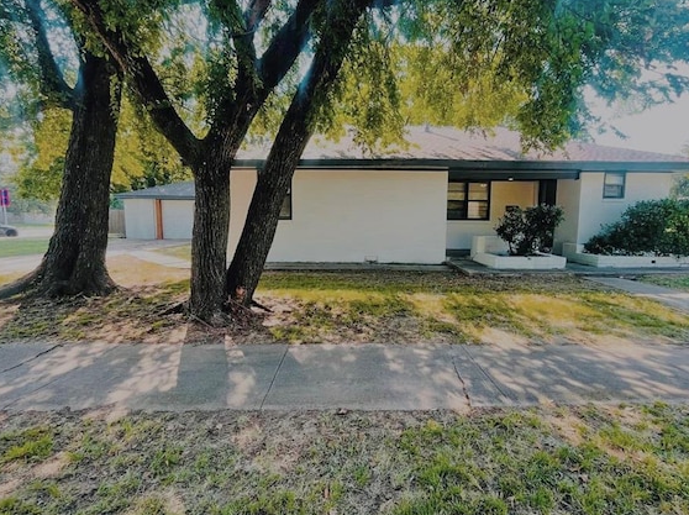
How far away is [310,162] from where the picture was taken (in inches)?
357

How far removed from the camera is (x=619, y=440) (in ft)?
8.27

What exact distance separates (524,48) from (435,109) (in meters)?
2.42

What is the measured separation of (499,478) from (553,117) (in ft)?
15.6

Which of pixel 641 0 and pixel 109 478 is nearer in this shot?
pixel 109 478

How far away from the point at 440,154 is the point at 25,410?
912cm

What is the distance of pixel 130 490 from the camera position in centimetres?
224

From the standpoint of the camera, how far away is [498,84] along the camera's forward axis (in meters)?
5.84

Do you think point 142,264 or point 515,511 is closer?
point 515,511

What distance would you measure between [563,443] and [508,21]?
5102 millimetres

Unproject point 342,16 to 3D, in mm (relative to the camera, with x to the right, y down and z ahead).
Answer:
(-14, -3125, 4591)

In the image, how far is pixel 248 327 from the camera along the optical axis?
5.21 meters

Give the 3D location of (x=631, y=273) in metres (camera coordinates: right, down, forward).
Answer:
(7.22, 0.40, 8.64)

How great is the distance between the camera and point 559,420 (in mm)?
2791

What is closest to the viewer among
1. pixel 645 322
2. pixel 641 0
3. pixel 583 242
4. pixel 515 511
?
pixel 515 511

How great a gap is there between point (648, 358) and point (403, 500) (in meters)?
3.57

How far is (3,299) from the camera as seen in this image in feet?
22.2

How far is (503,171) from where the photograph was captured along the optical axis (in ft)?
31.4

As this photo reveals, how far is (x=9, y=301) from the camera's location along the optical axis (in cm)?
662

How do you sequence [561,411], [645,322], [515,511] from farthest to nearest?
[645,322]
[561,411]
[515,511]

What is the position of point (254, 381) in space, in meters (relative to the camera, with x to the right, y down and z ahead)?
(-0.87, 1.21, 3.63)

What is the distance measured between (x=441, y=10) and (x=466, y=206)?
23.4 feet

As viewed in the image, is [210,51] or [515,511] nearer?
[515,511]
